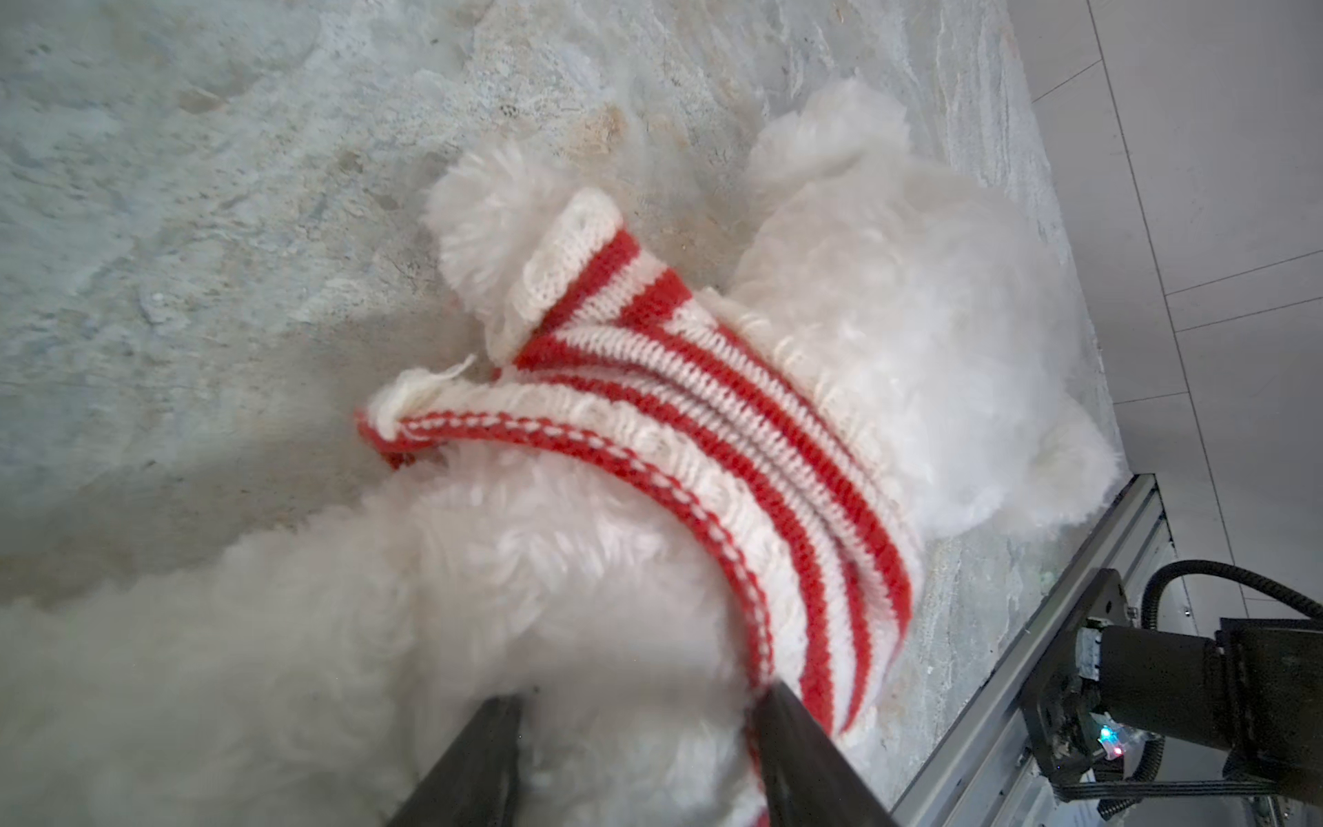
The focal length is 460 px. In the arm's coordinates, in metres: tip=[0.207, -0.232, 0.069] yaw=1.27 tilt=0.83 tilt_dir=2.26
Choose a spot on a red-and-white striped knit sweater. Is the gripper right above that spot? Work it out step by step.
Red-and-white striped knit sweater: at (631, 386)
Spot straight below the gripper: (634, 707)
Error right in the image ~ -0.009 m
Error up in the image ~ 0.058 m
Image right, in the arm's axes = (cos(yaw), sin(yaw)) = (cos(1.27), sin(1.27)) = (0.296, 0.955)
Image up, in the arm's axes = (-sin(yaw), cos(yaw)) = (-0.955, 0.296)
Move = error right * image right + error up * image up = -0.009 * (0.296, 0.955) + 0.058 * (-0.955, 0.296) = (-0.058, 0.009) m
Goal = tip + move = (0.207, -0.232) + (-0.058, 0.009) = (0.149, -0.223) m
Distance to move = sqrt((-0.058)**2 + 0.009**2) = 0.059 m
Lined up (within 0.02 m)? 0.059 >= 0.02, so no
